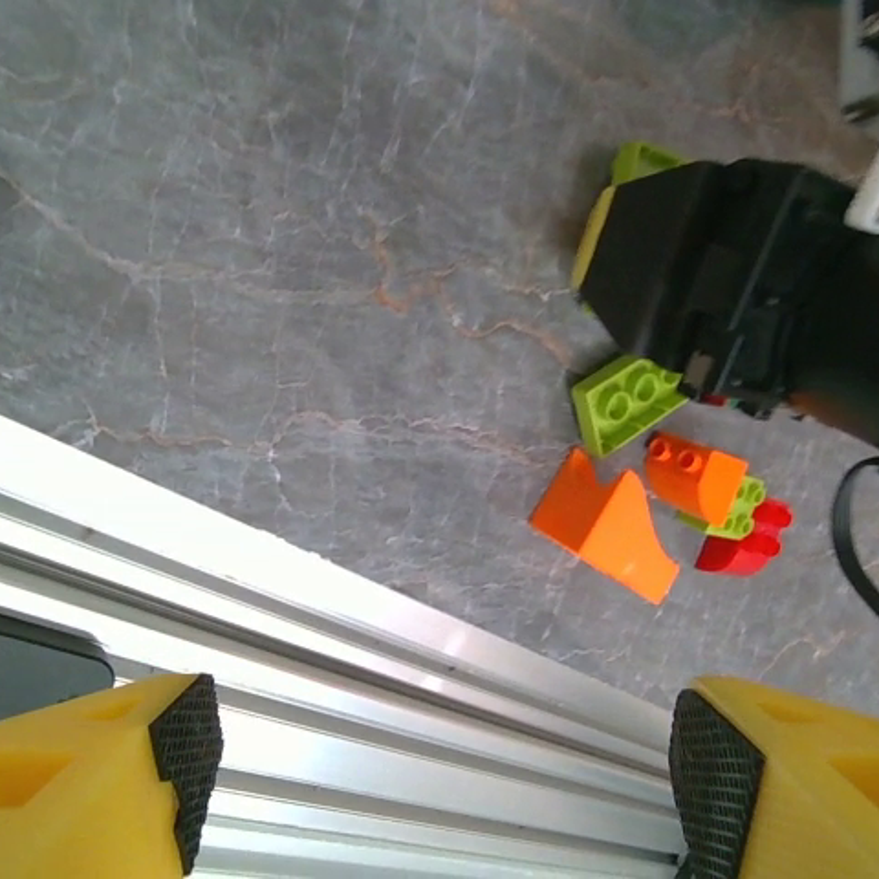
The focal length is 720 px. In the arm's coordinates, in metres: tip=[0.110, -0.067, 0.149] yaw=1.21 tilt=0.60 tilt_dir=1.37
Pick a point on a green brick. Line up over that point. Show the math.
Green brick: pixel (638, 160)
Spot straight below the gripper: (169, 420)
Gap right in the picture ≈ 0.174 m
Gap up in the picture ≈ 0.068 m
Picture right, in the arm's axes = (cos(yaw), sin(yaw)) = (cos(1.21), sin(1.21)) = (0.353, 0.936)
Picture up, in the arm's axes = (-sin(yaw), cos(yaw)) = (-0.936, 0.353)
Move = gap right × picture right + gap up × picture up = 0.174 × (0.353, 0.936) + 0.068 × (-0.936, 0.353) = (-0.002, 0.187) m
Target = tip + move = (0.110, -0.067) + (-0.002, 0.187) = (0.108, 0.120) m
Length of the move = √((-0.002)² + 0.187²) = 0.187 m
Lined up already (within 0.02 m)? 0.187 ≥ 0.02, so no
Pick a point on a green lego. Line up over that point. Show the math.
Green lego: pixel (630, 394)
Spot straight below the gripper: (169, 420)
Gap right in the picture ≈ 0.177 m
Gap up in the picture ≈ -0.022 m, ignoring height (the point only appears above the landing spot because of the viewpoint)
Picture right, in the arm's axes = (cos(yaw), sin(yaw)) = (cos(1.21), sin(1.21)) = (0.353, 0.936)
Picture up, in the arm's axes = (-sin(yaw), cos(yaw)) = (-0.936, 0.353)
Move = gap right × picture right + gap up × picture up = 0.177 × (0.353, 0.936) + (-0.022) × (-0.936, 0.353) = (0.083, 0.158) m
Target = tip + move = (0.110, -0.067) + (0.083, 0.158) = (0.193, 0.091) m
Length of the move = √(0.083² + 0.158²) = 0.178 m
Lined up already (within 0.02 m)? 0.178 ≥ 0.02, so no
